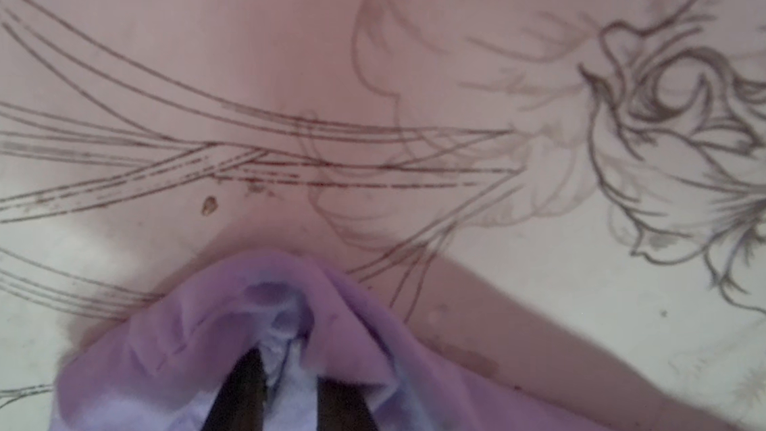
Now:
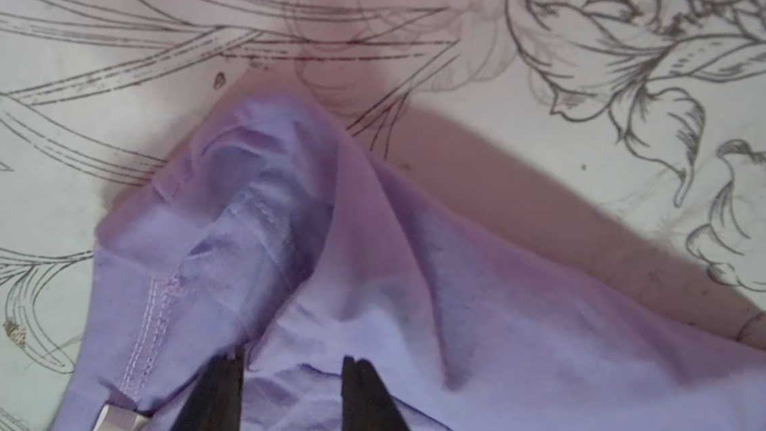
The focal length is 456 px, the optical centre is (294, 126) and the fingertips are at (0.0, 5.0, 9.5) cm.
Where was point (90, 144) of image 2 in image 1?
[42, 271]
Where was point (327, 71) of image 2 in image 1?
[349, 199]
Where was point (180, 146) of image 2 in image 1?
[163, 289]
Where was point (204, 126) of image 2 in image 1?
[197, 276]
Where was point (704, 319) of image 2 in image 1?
out of view
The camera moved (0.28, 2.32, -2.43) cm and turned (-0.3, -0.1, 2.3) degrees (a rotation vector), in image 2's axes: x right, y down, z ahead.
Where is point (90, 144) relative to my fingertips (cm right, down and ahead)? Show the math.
In image 1: (42, 271)
Lens distortion: small
Without the rotation = (42, 271) rotated by (0.3, 0.1, -2.3) degrees = (49, 278)
Disparity in y = 278 - 144 = 134 px
Pixels from centre = 278 - 126 = 152 px
Depth = (focal length · move down - pixels from centre · move ahead) / disparity = (456 · 2.32 - 152 · (-2.43)) / 134 = (1057.92 - (-369.36)) / 134 = 1427.28 / 134 = 10.7 cm
Right of the camera = (x - centre x) · depth / focal length = (90 - 294) · 10.7 / 456 = -4.8 cm
Down from the camera = (y - centre y) · depth / focal length = (144 - 126) · 10.7 / 456 = 0.4 cm
From the fingertips = (right, down, depth) - fingertips = (-4.8, 0.4, 10.7) - (0.0, 5.0, 9.5) = (-4.8, -4.6, 1.2) cm
Between the fingers? no
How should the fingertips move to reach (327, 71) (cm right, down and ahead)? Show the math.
In image 1: (349, 199)
Lens distortion: small
Without the rotation = (349, 199) rotated by (0.3, 0.1, -2.3) degrees = (353, 194)
Disparity in y = 194 - 71 = 123 px
Pixels from centre = 194 - 126 = 68 px
Depth = (focal length · move down - pixels from centre · move ahead) / disparity = (456 · 2.32 - 68 · (-2.43)) / 123 = (1057.92 - (-165.24)) / 123 = 1223.16 / 123 = 9.9 cm
Right of the camera = (x - centre x) · depth / focal length = (327 - 294) · 9.9 / 456 = 0.7 cm
Down from the camera = (y - centre y) · depth / focal length = (71 - 126) · 9.9 / 456 = -1.2 cm
From the fingertips = (right, down, depth) - fingertips = (0.7, -1.2, 9.9) - (0.0, 5.0, 9.5) = (0.7, -6.2, 0.4) cm
Between the fingers? no
